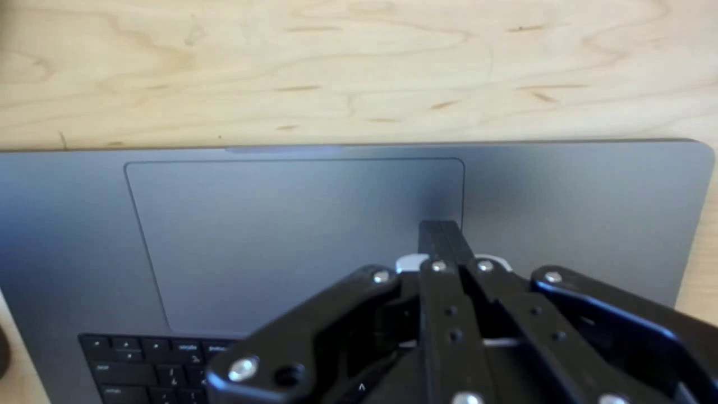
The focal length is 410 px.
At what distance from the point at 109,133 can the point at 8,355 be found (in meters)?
0.186

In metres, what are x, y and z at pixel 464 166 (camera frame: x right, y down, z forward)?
(0.045, -0.016, 0.180)

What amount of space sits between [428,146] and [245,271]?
0.114 m

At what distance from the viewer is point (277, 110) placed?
0.613 feet

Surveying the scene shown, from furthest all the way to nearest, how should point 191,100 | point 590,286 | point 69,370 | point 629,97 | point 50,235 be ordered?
point 69,370 → point 50,235 → point 191,100 → point 629,97 → point 590,286

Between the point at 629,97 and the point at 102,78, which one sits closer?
the point at 629,97

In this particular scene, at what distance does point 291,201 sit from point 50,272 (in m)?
0.147

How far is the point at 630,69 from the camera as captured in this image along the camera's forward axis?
0.164 metres

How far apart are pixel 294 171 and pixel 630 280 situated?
0.165m

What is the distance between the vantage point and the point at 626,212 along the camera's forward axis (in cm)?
18.0

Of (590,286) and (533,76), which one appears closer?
(590,286)

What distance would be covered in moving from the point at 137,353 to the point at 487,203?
21.8cm

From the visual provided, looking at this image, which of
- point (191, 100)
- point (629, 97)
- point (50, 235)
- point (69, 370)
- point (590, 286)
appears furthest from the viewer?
point (69, 370)

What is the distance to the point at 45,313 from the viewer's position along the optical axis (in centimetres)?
23.8

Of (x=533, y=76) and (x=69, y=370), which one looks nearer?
(x=533, y=76)

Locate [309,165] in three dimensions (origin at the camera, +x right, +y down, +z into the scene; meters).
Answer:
(-0.024, -0.017, 0.187)

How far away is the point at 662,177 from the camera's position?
0.173 metres

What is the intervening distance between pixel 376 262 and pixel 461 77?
0.311ft

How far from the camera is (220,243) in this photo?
20.9 cm

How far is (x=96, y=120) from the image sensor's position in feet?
0.651

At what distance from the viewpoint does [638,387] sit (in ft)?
0.239

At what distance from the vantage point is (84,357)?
250 mm

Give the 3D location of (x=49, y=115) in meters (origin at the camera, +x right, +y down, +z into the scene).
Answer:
(-0.152, -0.042, 0.200)
